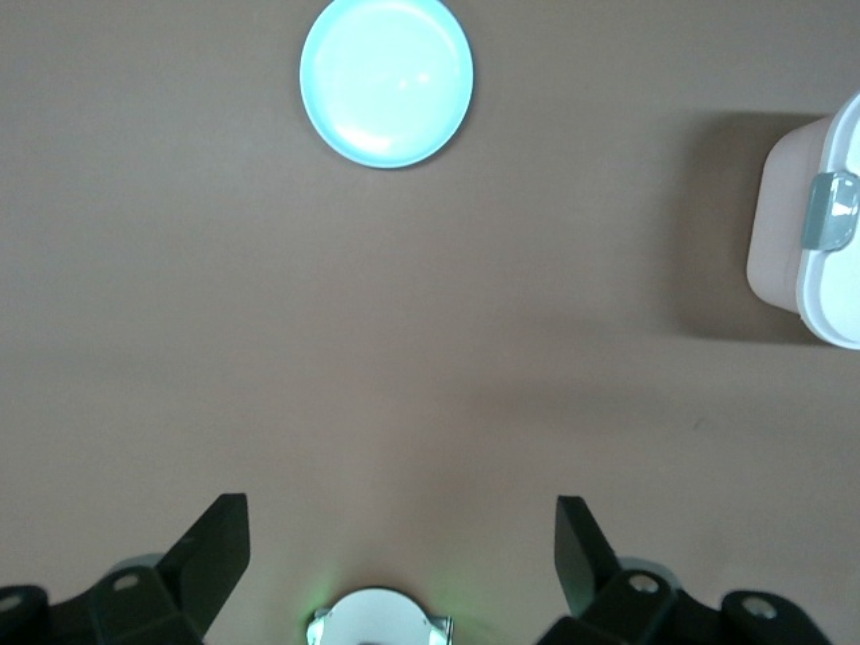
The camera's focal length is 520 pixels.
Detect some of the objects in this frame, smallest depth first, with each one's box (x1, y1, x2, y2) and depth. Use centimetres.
- white plastic food container: [747, 93, 860, 349]; 46.1 cm
- light blue plate: [300, 0, 473, 168]; 56.6 cm

